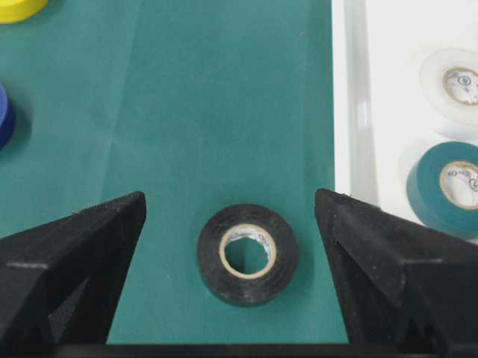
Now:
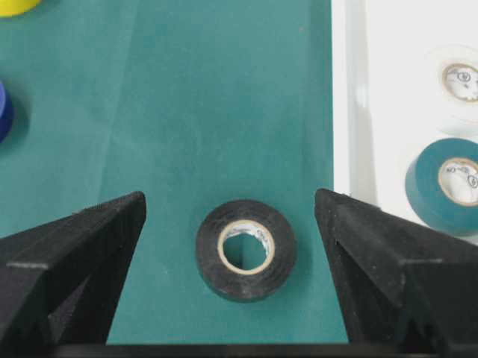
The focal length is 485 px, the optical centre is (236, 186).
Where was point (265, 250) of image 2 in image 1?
[267, 254]
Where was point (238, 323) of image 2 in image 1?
[240, 327]
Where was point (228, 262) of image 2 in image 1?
[230, 266]
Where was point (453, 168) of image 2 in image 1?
[455, 172]
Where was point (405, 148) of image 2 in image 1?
[405, 151]
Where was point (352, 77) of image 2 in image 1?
[353, 81]
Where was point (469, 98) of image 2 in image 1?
[470, 102]
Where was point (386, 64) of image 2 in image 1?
[386, 68]
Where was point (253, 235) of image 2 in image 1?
[255, 239]
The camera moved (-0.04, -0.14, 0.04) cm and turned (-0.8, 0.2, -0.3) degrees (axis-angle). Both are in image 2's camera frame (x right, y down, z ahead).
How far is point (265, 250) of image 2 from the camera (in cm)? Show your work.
Match in image 1: (267, 254)
Lens distortion: small
With the camera's turn undone = (267, 254) rotated by (0.8, -0.2, 0.3) degrees = (265, 247)
Shift in y = 247 - 250 = -3 px, too small to triangulate
Depth ≈ 32.5 cm
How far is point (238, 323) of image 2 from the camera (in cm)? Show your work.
Match in image 1: (240, 327)
Lens distortion: small
With the camera's turn undone = (240, 327) rotated by (0.8, -0.2, 0.3) degrees = (238, 320)
Shift in y = 320 - 323 = -3 px, too small to triangulate
Depth ≈ 30.5 cm
